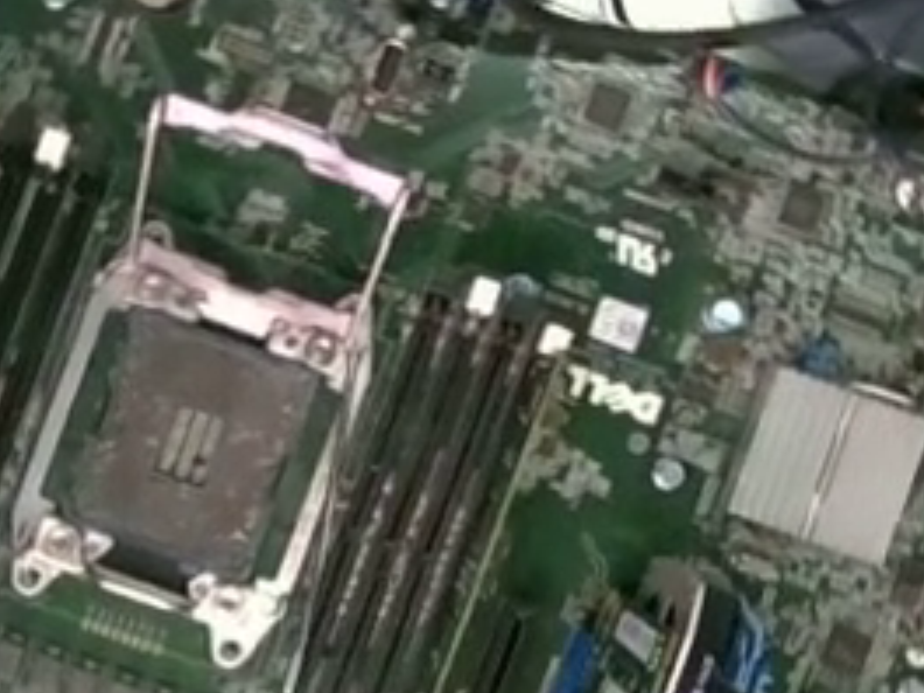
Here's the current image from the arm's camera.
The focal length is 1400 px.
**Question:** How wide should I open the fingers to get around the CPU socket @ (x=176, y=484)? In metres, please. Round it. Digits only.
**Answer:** 0.07

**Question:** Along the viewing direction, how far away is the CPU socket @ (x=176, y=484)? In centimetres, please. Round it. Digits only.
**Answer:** 36

